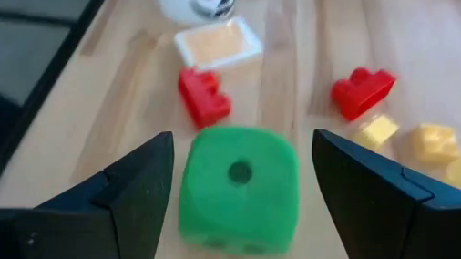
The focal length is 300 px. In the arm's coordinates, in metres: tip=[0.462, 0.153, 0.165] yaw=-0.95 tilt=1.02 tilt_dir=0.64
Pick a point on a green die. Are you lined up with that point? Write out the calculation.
Green die: pixel (239, 194)
Where the gripper would land if lowered straight down: (242, 220)
Offset right in the image ≈ -0.002 m
Offset up in the image ≈ 0.016 m
Image right, in the arm's axes = (cos(yaw), sin(yaw)) = (cos(-0.95), sin(-0.95)) = (0.582, -0.813)
Image up, in the arm's axes = (-sin(yaw), cos(yaw)) = (0.813, 0.582)
Move = offset right * image right + offset up * image up = -0.002 * (0.582, -0.813) + 0.016 * (0.813, 0.582) = (0.012, 0.011) m
New position = tip + move = (0.462, 0.153) + (0.012, 0.011) = (0.474, 0.164) m
Distance to move = sqrt(0.012^2 + 0.011^2) = 0.016 m
Lined up (within 0.02 m)? 0.016 < 0.02, so yes
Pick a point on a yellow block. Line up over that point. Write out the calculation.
Yellow block: pixel (379, 129)
Where the gripper would land if lowered straight down: (242, 220)
Offset right in the image ≈ 0.134 m
Offset up in the image ≈ 0.093 m
Image right, in the arm's axes = (cos(yaw), sin(yaw)) = (cos(-0.95), sin(-0.95)) = (0.582, -0.813)
Image up, in the arm's axes = (-sin(yaw), cos(yaw)) = (0.813, 0.582)
Move = offset right * image right + offset up * image up = 0.134 * (0.582, -0.813) + 0.093 * (0.813, 0.582) = (0.154, -0.055) m
New position = tip + move = (0.462, 0.153) + (0.154, -0.055) = (0.616, 0.098) m
Distance to move = sqrt(0.154^2 + (-0.055)^2) = 0.164 m
Lined up to begin with (within 0.02 m)? 0.164 >= 0.02, so no
